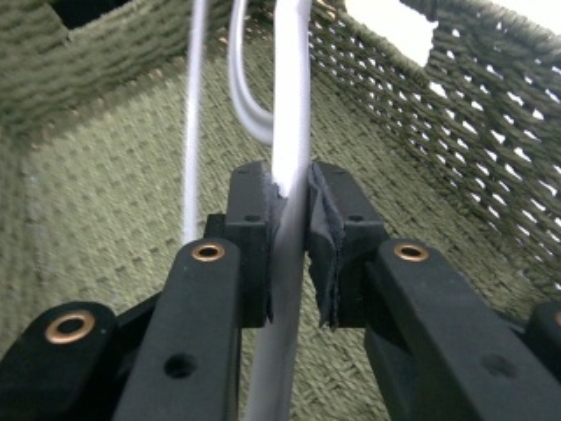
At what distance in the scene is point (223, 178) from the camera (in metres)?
0.27

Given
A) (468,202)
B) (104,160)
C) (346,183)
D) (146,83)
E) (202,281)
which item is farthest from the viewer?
(146,83)

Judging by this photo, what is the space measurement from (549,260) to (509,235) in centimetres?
2.2

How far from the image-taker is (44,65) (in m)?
0.30

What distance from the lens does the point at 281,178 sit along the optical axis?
4.17 inches

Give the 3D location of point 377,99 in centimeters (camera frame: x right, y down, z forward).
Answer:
(6.6, -7.6, 26.3)

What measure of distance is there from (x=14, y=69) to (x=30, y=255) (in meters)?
0.16

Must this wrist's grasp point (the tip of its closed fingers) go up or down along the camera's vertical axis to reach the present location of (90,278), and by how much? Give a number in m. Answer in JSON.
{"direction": "down", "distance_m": 0.036}

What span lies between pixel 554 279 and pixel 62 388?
22.8cm

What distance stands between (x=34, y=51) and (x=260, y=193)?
30.1cm

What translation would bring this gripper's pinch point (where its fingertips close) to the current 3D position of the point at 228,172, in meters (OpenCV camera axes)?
(-0.042, -0.033, 0.154)

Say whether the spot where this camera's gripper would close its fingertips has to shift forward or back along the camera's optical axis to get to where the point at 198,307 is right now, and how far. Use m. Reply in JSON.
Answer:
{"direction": "back", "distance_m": 0.053}

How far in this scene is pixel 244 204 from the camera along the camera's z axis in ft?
0.29

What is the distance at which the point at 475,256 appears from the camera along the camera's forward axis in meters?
0.21

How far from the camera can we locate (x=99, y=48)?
312mm

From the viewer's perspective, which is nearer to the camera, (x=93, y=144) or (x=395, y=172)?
(x=395, y=172)

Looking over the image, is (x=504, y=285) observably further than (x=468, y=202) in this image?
No

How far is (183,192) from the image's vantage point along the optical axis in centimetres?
26.3

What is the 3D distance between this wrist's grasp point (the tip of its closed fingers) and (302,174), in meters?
0.02

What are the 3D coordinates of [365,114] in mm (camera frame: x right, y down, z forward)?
(62, -70, 280)

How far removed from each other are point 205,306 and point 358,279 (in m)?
0.04

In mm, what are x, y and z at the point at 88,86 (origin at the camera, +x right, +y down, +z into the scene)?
(-170, -110, 326)

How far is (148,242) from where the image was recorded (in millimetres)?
244

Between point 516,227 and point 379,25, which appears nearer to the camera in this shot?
point 516,227

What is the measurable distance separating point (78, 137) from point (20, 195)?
67 mm

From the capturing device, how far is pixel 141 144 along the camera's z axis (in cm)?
29.4

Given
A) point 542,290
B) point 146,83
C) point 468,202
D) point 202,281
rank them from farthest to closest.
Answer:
point 146,83
point 468,202
point 542,290
point 202,281
